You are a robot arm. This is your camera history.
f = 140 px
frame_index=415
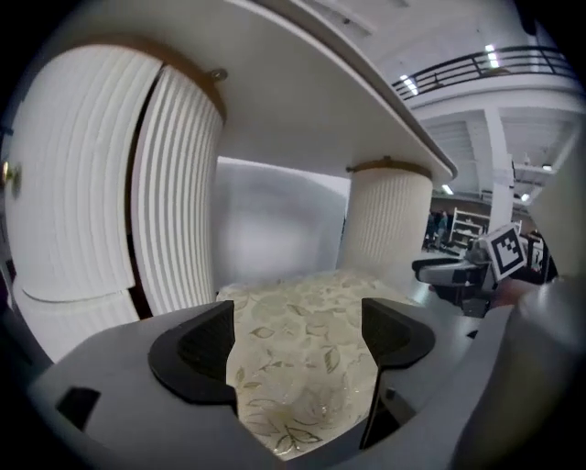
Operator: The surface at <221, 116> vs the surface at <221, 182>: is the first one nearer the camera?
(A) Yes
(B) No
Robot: A
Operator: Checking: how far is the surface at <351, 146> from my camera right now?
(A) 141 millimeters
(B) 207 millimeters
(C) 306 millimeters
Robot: C
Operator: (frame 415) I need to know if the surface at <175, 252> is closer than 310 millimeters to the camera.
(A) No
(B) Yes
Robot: B
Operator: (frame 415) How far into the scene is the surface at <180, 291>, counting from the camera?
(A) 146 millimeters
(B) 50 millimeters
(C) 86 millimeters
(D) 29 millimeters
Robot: A
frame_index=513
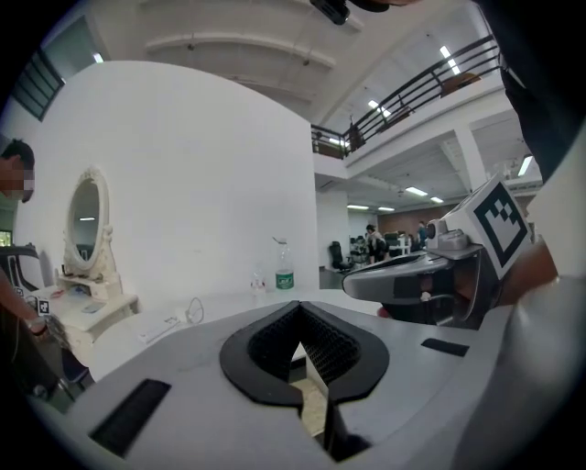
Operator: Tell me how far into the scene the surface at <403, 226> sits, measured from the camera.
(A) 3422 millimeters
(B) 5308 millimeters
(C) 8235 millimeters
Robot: B
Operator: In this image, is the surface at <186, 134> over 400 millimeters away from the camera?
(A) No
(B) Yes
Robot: B
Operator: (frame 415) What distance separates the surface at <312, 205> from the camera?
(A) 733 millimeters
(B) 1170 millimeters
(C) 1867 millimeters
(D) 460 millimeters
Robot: A
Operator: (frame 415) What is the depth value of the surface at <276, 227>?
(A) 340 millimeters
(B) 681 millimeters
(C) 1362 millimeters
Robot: B
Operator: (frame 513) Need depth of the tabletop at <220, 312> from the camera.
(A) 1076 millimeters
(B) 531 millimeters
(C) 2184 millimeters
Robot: B
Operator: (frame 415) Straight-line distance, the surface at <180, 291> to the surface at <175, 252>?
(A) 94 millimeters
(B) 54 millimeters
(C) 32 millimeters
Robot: B
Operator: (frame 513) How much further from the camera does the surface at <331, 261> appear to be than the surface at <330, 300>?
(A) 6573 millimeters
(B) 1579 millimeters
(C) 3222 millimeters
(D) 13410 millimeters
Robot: C
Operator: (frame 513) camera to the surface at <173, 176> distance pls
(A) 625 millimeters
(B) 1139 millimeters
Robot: A
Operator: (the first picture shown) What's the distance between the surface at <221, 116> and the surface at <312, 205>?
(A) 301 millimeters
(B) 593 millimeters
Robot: B
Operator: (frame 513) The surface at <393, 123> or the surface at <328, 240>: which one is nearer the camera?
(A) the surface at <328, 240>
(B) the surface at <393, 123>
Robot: B
